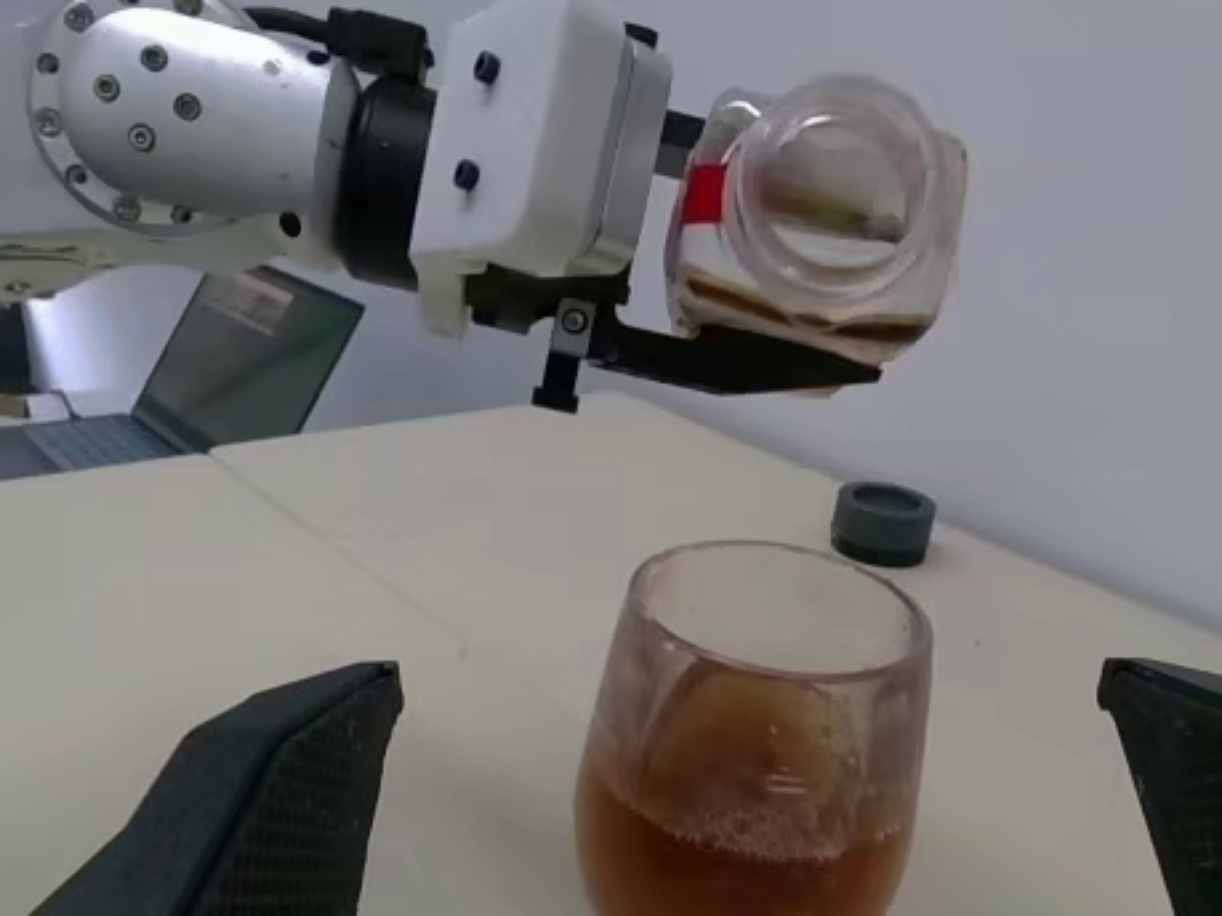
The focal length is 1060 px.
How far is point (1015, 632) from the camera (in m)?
0.576
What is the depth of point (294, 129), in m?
0.236
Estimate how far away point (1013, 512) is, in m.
0.687
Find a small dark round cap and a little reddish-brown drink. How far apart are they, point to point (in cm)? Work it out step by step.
Small dark round cap: pixel (882, 523), depth ≈ 63.6 cm
Little reddish-brown drink: pixel (741, 842), depth ≈ 18.2 cm
Offset across the image ≈ 15.2 cm
Depth offset = 63.6 - 18.2 = 45.4 cm
Distance = √(offset across the image² + depth offset²) = √(15.2² + 45.4²) = 47.9 cm
